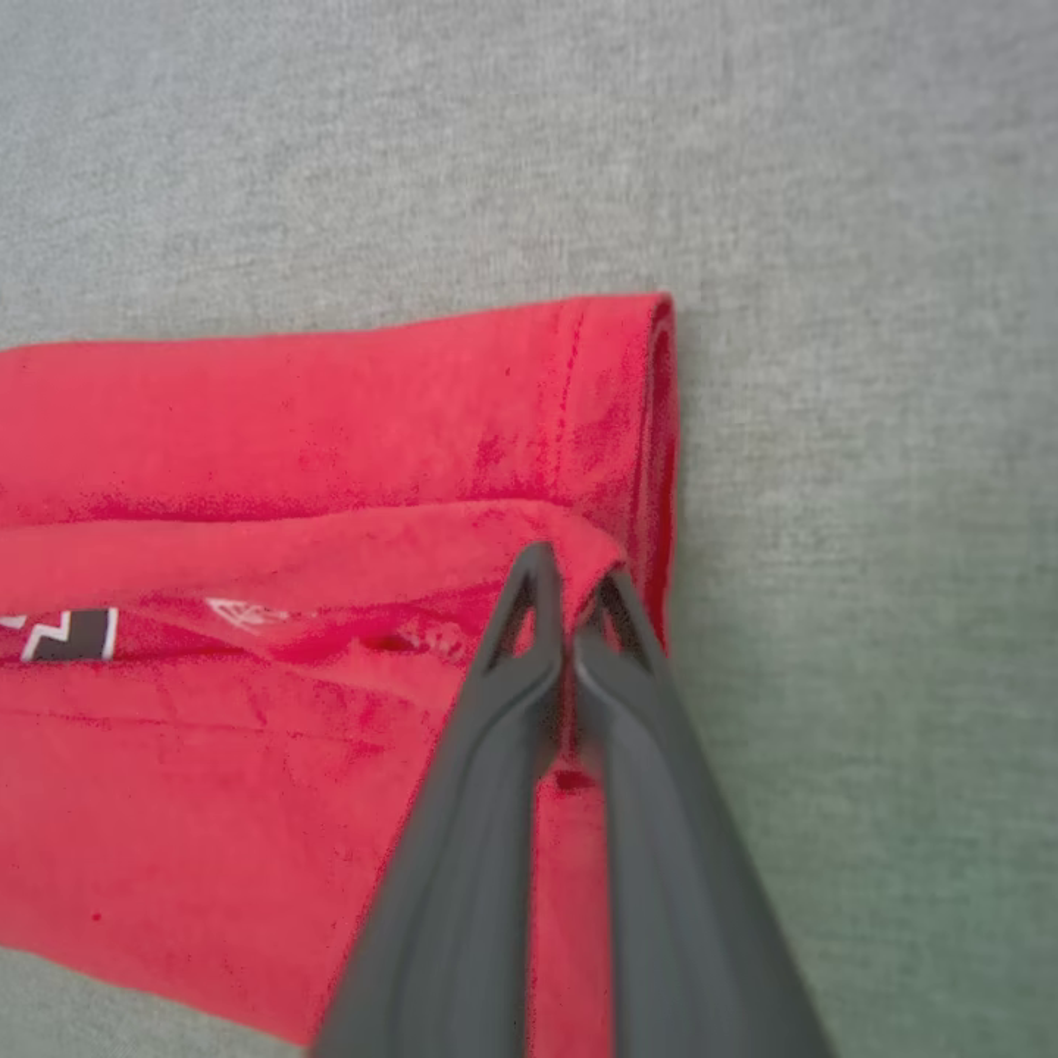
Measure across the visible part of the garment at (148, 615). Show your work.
True span ≈ 14.3 cm
Edges: (128, 342), (176, 997)
Apparent span = sqrt((176 - 128)^2 + (997 - 342)^2) = 657 px
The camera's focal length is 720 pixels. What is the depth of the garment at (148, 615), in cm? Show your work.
Depth = focal length * true span / apparent span = 720 * 14.3 / 657 = 15.7 cm
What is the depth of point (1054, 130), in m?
0.112
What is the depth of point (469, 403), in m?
0.126
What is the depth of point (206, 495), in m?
0.147
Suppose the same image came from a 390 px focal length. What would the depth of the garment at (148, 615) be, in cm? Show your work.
Depth = focal length * true span / apparent span = 390 * 14.3 / 657 = 8.5 cm
